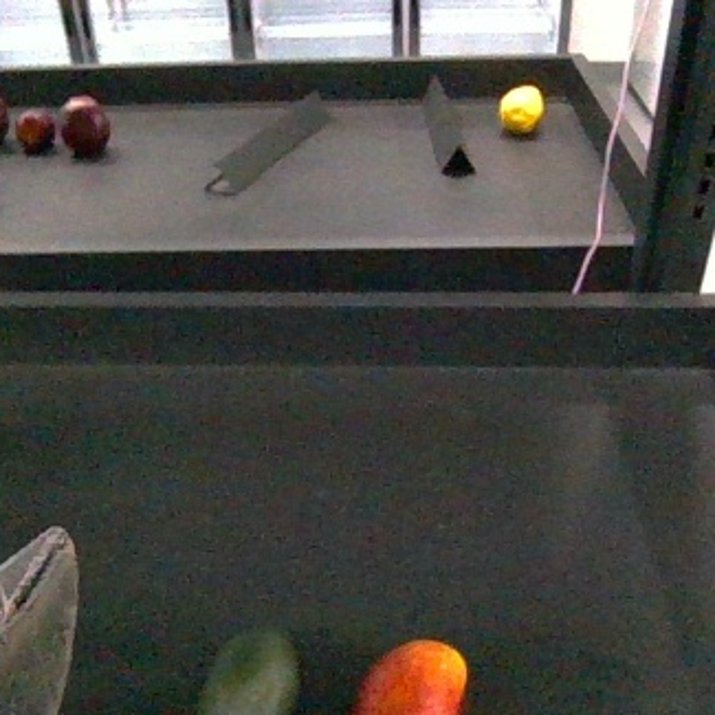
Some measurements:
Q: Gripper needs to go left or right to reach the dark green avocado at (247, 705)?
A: Left
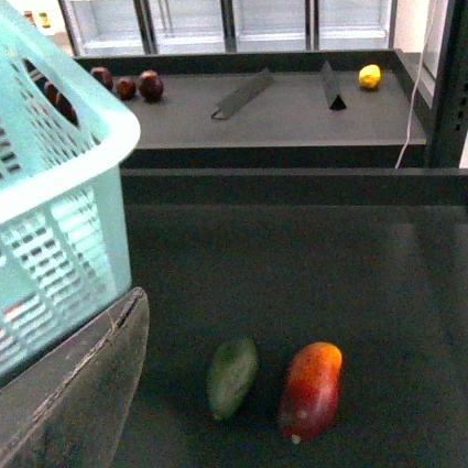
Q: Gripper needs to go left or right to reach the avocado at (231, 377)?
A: Left
